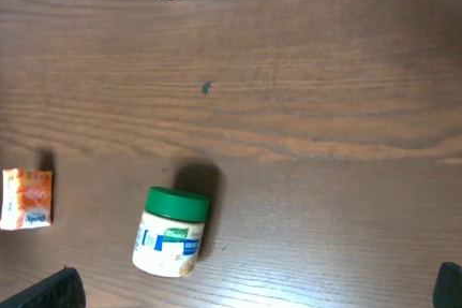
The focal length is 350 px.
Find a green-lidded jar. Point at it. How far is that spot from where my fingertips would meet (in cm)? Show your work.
Where the fingertips would meet: at (252, 297), depth: about 9.5 cm
Green-lidded jar: at (176, 208), depth: about 35.0 cm
Forward = object depth - fingertip depth = 35.0 - 9.5 = 25.5 cm
Right of the fingertips: about -7.7 cm
Down from the fingertips: about 0.5 cm
Distance = sqrt(forward^2 + right^2 + down^2) = sqrt(25.5^2 + (-7.7)^2 + 0.5^2) = 26.6 cm
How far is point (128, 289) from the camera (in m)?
0.43
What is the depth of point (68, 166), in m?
0.47
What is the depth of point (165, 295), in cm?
41.4
